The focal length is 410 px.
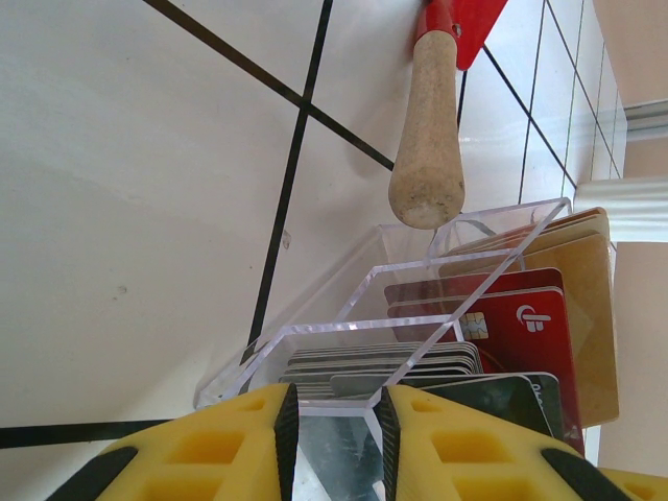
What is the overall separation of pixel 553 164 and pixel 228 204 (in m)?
0.316

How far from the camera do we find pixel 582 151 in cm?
41.4

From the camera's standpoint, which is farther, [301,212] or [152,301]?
[301,212]

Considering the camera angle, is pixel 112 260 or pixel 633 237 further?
pixel 633 237

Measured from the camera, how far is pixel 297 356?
119mm

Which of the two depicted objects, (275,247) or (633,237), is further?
(633,237)

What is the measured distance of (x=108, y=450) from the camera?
6.5cm

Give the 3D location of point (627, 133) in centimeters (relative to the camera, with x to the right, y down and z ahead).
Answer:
(45.9, -18.6, 63.4)

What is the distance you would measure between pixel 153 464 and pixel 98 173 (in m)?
0.062

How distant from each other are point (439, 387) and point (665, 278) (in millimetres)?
648

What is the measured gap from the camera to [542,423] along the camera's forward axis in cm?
8.9

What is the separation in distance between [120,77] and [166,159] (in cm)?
2.0

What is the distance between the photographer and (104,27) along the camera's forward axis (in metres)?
0.090

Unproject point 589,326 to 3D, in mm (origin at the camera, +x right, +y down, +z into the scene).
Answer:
(90, 26, 143)

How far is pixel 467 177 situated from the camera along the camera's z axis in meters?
0.222

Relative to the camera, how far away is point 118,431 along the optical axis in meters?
0.095

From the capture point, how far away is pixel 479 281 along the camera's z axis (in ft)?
0.402
